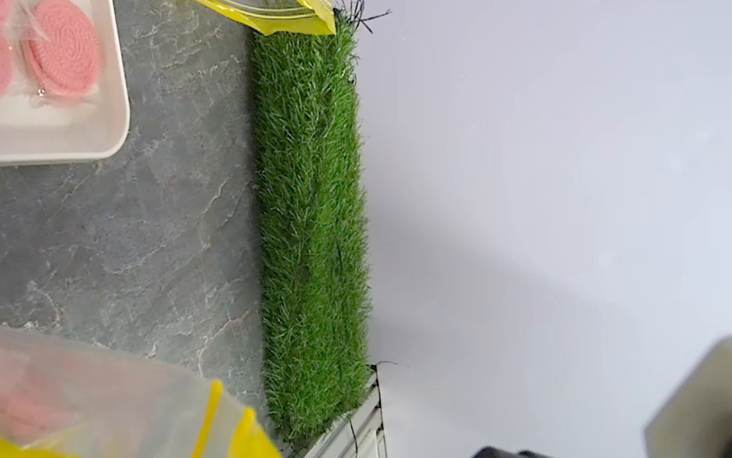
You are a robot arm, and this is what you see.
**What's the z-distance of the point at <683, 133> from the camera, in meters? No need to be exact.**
0.62 metres.

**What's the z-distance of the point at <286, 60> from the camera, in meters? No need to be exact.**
0.46 metres.

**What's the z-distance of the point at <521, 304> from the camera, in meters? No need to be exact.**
0.68 metres.

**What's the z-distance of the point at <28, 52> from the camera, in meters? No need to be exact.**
0.24 metres.

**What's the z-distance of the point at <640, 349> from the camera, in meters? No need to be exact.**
0.66 metres.

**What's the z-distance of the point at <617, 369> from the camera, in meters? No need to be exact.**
0.66 metres.

